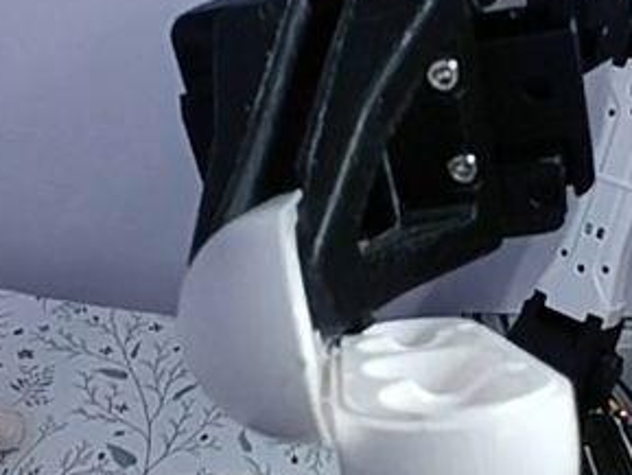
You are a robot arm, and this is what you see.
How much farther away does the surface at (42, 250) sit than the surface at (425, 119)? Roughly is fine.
65 centimeters, approximately.
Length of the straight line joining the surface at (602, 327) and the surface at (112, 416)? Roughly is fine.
Somewhere around 40 centimeters.
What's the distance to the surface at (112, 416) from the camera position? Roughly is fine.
Maybe 62 centimeters.
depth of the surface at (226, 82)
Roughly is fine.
I'd say 14 centimeters.
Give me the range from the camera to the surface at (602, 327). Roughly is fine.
I'd say 51 centimeters.
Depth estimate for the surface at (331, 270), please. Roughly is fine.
11 centimeters.
